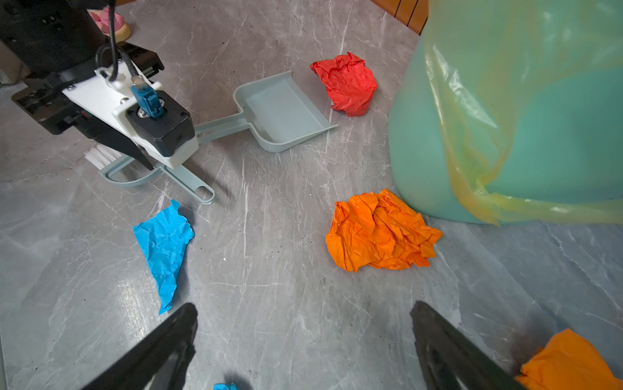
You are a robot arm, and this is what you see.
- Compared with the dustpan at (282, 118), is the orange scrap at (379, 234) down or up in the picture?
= down
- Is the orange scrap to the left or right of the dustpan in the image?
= right
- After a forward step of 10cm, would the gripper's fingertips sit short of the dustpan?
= Yep.
